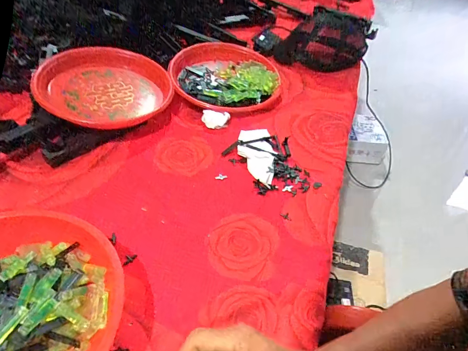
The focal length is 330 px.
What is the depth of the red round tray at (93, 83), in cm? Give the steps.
Edge pixels: (30, 88), (173, 88)
True size ≈ 29.0 cm
Apparent size = 173 − 30 = 143 px
Depth = focal length × true size / apparent size = 330 × 29.0 / 143 = 66.9 cm
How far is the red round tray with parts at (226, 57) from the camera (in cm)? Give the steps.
Edge pixels: (167, 68), (282, 86)
True size ≈ 26.7 cm
Apparent size = √((282 − 167)² + (86 − 68)²) = 116 px
Depth = focal length × true size / apparent size = 330 × 26.7 / 116 = 76.0 cm
